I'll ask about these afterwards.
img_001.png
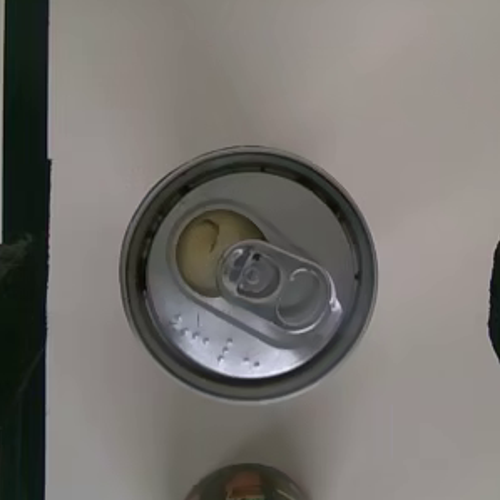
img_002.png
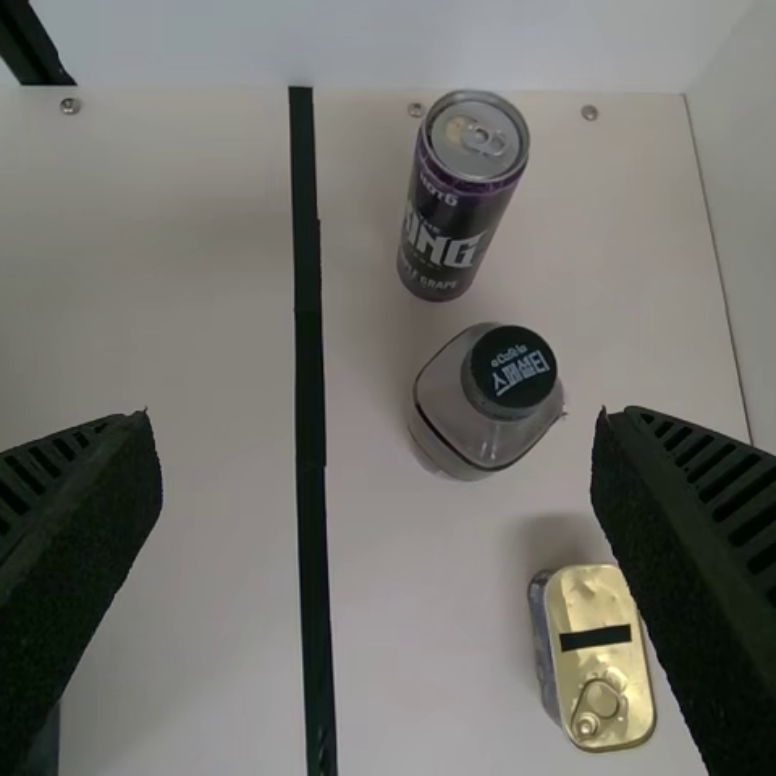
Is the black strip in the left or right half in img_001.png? Left.
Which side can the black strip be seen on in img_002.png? Left.
